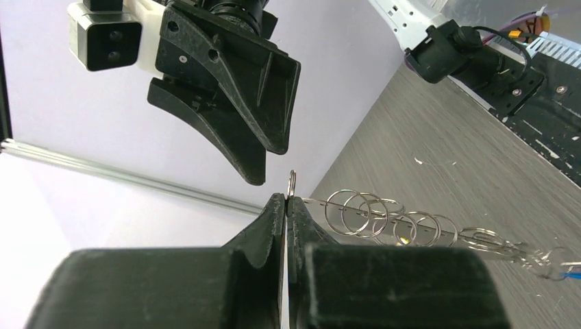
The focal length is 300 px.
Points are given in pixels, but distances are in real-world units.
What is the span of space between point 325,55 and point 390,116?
9.05 inches

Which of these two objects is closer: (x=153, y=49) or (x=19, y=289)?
(x=153, y=49)

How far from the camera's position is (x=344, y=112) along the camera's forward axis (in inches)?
34.49

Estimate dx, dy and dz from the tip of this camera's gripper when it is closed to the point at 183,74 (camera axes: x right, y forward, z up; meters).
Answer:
(-0.082, 0.086, 0.091)

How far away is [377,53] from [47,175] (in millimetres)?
1004

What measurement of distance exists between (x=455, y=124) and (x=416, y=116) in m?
0.114

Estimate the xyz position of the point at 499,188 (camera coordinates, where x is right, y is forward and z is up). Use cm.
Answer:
(31.1, 43.5, -3.3)

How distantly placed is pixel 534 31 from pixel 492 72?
81 millimetres

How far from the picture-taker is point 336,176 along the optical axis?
92.0 centimetres

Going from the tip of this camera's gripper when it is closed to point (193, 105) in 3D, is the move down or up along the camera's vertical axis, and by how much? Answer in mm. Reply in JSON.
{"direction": "up", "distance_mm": 66}

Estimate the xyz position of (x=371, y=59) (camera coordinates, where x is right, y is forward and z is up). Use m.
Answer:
(0.213, 0.779, 0.283)

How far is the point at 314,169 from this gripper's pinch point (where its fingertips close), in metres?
0.867

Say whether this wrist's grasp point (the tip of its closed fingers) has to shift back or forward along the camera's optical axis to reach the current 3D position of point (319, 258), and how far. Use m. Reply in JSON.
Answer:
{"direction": "back", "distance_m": 0.115}

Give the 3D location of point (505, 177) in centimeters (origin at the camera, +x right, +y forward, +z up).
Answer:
(31.6, 43.1, -1.7)

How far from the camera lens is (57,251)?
29.08 inches

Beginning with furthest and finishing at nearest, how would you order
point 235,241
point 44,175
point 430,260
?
point 44,175 > point 235,241 > point 430,260

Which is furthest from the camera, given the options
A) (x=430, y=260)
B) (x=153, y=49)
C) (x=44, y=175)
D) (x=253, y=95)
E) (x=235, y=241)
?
(x=44, y=175)

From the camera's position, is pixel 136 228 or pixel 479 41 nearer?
pixel 479 41

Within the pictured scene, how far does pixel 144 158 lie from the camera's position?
94.3 cm

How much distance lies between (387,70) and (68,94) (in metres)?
0.866

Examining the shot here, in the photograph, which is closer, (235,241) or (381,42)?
(235,241)

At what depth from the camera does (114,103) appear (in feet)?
2.681

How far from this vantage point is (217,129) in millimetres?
229

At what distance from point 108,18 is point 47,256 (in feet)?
2.546

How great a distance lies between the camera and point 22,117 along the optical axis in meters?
0.828

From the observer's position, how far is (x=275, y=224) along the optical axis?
0.102 meters

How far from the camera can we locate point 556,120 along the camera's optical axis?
39.0cm
